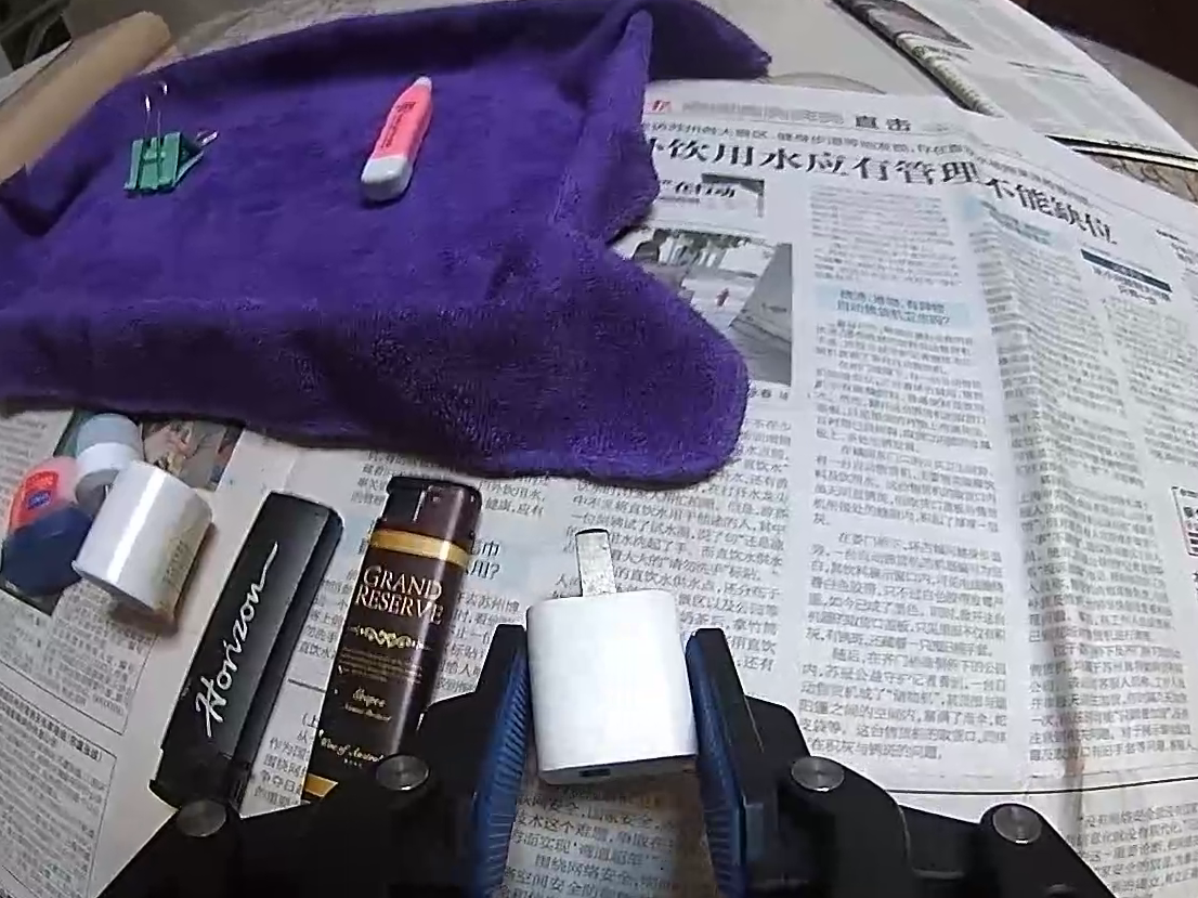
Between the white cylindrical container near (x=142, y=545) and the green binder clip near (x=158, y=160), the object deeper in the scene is the green binder clip.
